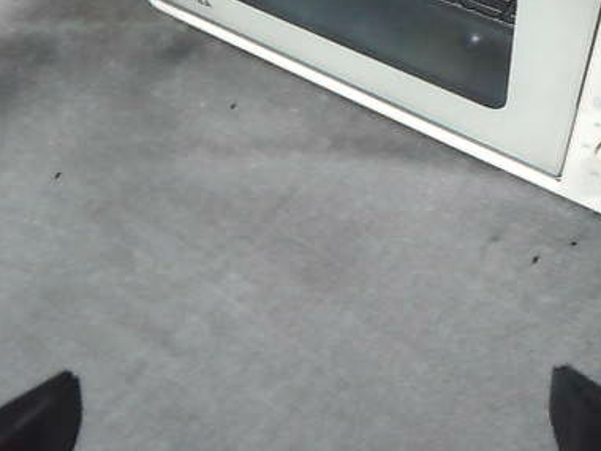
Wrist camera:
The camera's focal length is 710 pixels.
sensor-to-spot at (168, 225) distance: 439 mm.
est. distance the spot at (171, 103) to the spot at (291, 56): 93 mm.
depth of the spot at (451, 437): 351 mm.
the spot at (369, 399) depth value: 368 mm.
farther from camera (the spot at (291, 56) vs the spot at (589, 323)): The spot at (291, 56).
